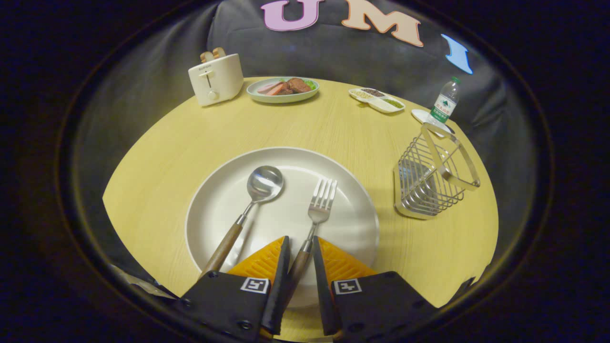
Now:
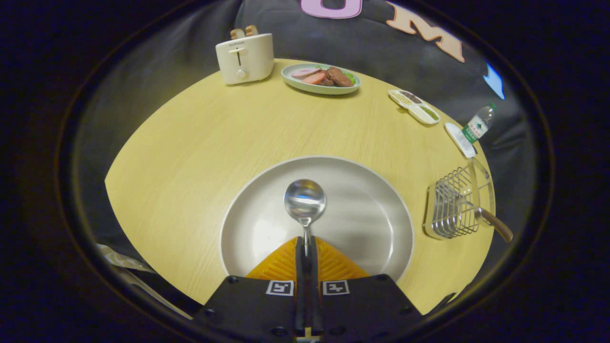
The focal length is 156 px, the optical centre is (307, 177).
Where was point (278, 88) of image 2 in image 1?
[245, 104]
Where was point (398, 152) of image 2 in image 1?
[356, 141]
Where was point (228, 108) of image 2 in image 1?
[203, 125]
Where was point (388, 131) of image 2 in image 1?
[345, 125]
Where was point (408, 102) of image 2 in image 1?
[368, 96]
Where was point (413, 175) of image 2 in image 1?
[374, 159]
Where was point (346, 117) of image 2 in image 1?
[303, 119]
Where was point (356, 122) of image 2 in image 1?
[313, 122]
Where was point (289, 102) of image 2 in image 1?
[253, 114]
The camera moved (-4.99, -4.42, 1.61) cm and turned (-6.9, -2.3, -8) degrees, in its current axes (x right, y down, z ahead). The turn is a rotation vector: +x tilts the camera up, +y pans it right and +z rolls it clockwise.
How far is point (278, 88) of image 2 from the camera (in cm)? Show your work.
In image 1: (245, 104)
Lens distortion: too large to triangulate
Depth by eye: about 31.4 cm
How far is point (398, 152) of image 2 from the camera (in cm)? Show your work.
In image 1: (356, 141)
Lens distortion: too large to triangulate
Depth by eye: about 24.7 cm
